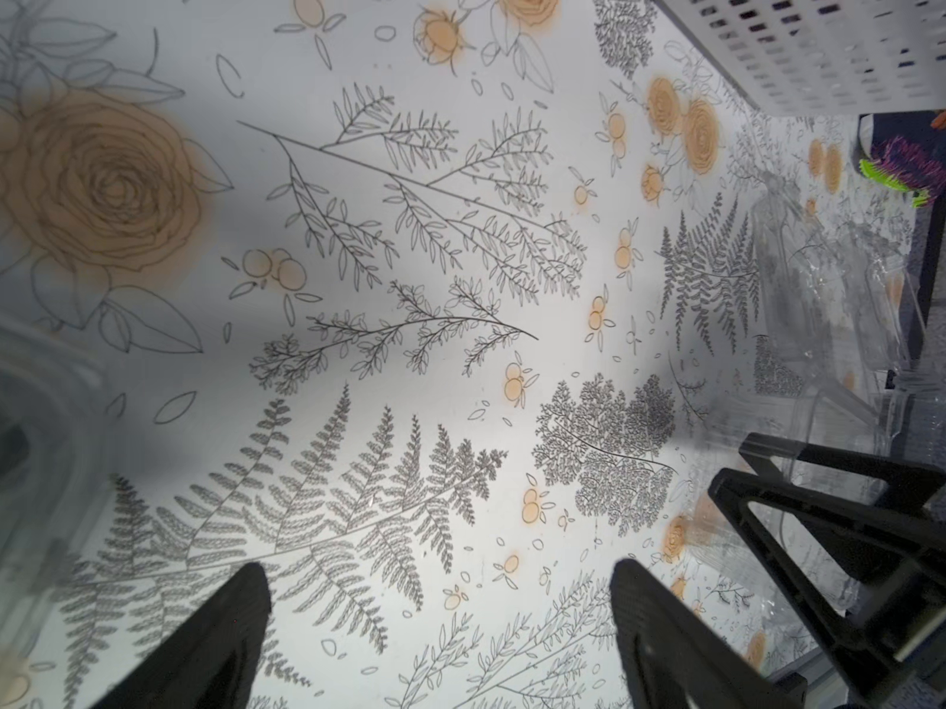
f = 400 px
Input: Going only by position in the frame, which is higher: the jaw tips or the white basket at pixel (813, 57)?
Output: the white basket at pixel (813, 57)
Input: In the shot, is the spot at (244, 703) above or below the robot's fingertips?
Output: below
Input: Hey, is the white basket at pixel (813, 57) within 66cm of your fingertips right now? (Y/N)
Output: Y
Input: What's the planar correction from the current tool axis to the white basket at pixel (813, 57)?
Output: 19.1cm right, 12.2cm up
